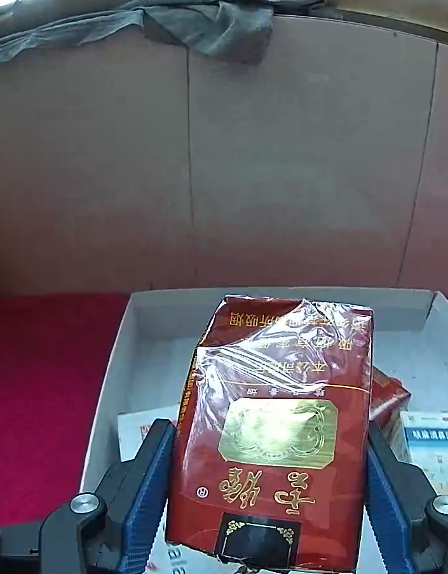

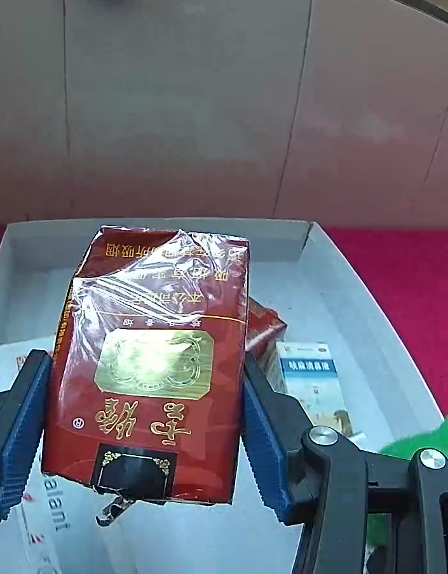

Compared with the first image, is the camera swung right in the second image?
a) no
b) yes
b) yes
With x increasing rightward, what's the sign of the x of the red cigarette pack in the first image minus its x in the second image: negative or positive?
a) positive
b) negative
a) positive
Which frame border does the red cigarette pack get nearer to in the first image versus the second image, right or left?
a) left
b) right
b) right
